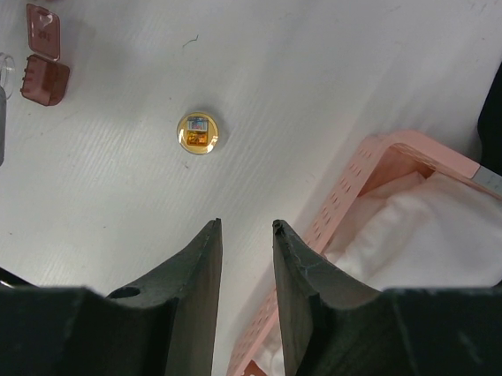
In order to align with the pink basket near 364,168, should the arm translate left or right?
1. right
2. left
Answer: 1
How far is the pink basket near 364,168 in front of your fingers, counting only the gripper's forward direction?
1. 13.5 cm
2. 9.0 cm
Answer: 2
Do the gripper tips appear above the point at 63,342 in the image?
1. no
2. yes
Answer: 2
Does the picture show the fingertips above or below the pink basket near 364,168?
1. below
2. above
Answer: 1
